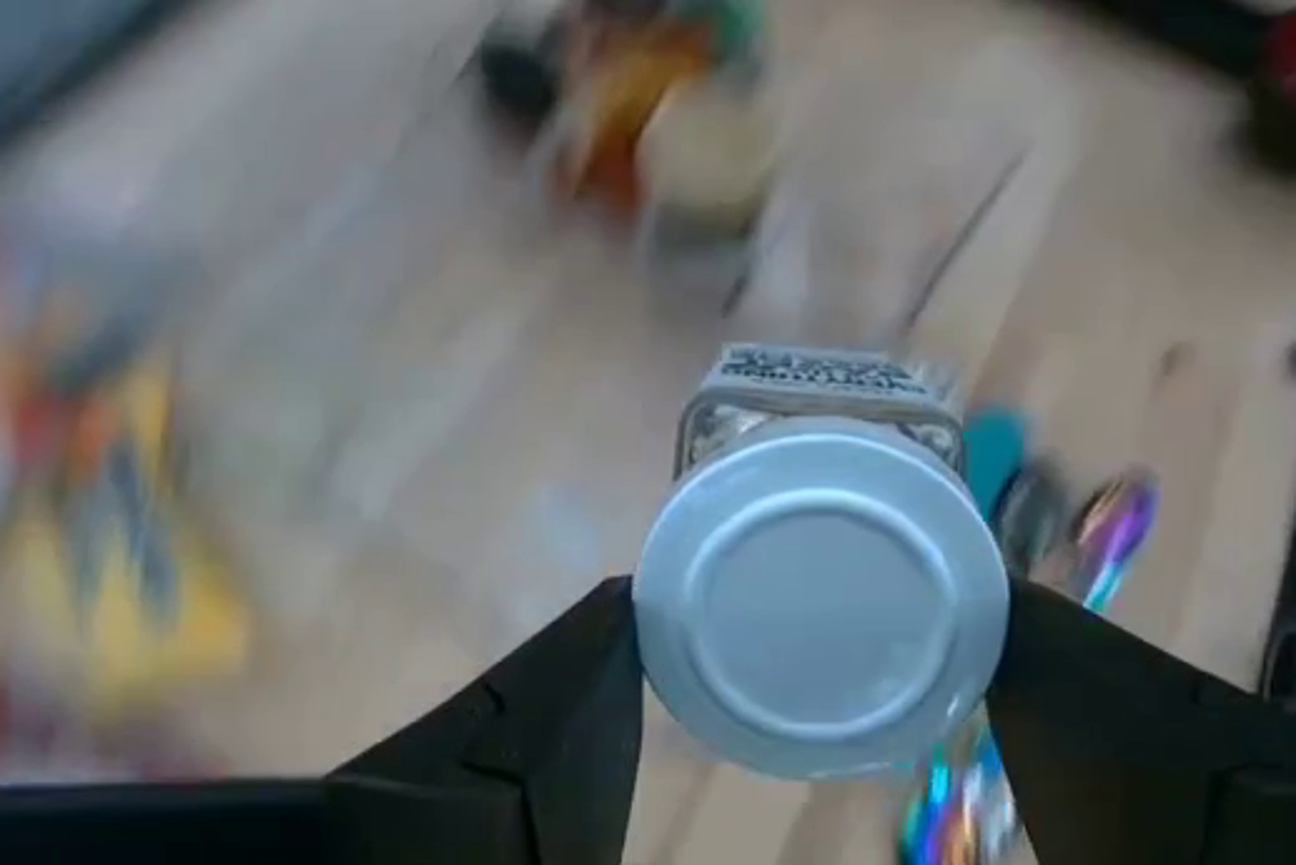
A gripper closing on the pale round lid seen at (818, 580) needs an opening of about 44 millimetres.
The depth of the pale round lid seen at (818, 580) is 100 millimetres.
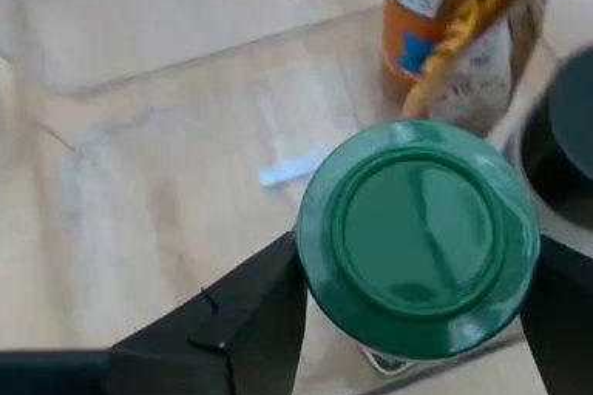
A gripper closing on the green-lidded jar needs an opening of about 39 millimetres.
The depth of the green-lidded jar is 79 millimetres.
